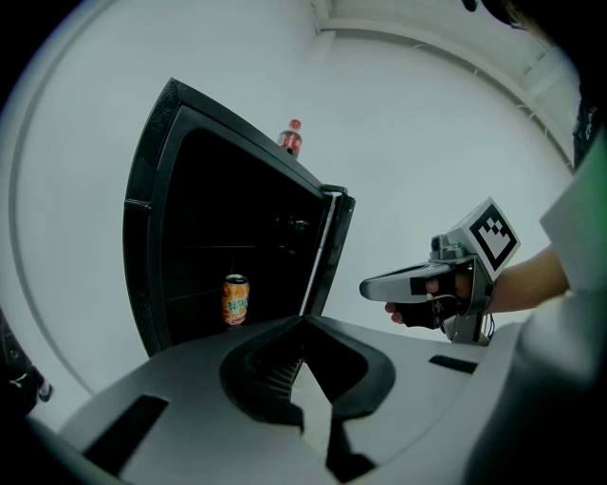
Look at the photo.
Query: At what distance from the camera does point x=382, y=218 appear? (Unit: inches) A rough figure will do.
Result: about 26 in
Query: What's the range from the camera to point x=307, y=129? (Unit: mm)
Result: about 719 mm
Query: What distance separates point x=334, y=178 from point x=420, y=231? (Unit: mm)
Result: about 517 mm
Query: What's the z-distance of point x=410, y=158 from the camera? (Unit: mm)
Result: about 574 mm
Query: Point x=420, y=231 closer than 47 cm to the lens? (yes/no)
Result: no
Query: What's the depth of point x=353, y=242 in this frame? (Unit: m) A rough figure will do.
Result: about 0.71 m
